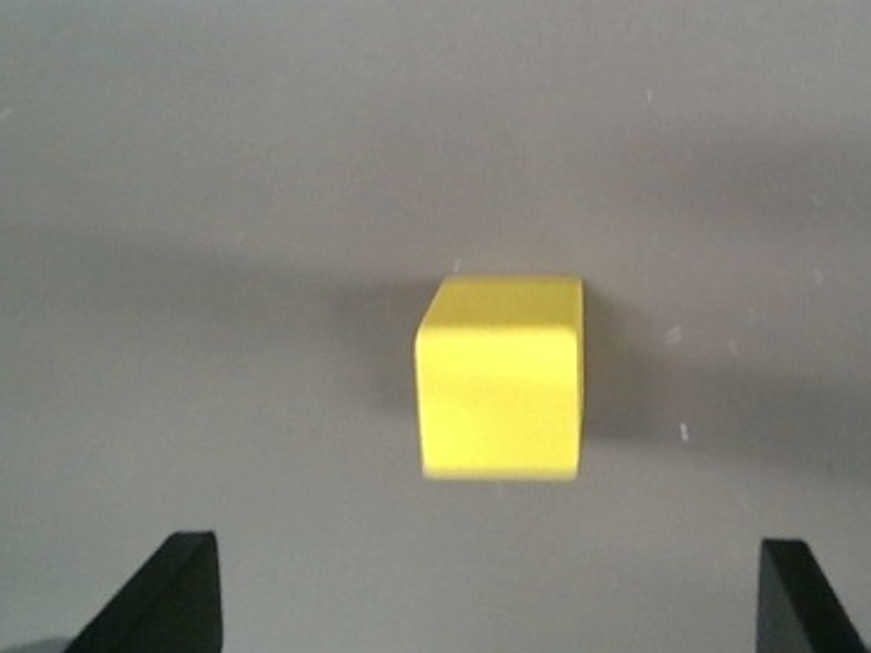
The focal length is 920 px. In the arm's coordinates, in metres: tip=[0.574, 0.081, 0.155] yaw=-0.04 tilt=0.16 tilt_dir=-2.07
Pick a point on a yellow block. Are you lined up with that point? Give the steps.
Yellow block: pixel (497, 340)
Spot straight below the gripper: (545, 329)
Error right in the picture ≈ -0.014 m
Error up in the picture ≈ -0.002 m
Picture right, in the arm's axes = (cos(yaw), sin(yaw)) = (cos(-0.04), sin(-0.04)) = (0.999, -0.040)
Picture up, in the arm's axes = (-sin(yaw), cos(yaw)) = (0.040, 0.999)
Move = error right × picture right + error up × picture up = -0.014 × (0.999, -0.040) + (-0.002) × (0.040, 0.999) = (-0.014, -0.001) m
Target = tip + move = (0.574, 0.081) + (-0.014, -0.001) = (0.560, 0.080) m
Length of the move = √((-0.014)² + (-0.001)²) = 0.014 m
Lined up (within 0.02 m)? 0.014 < 0.02, so yes
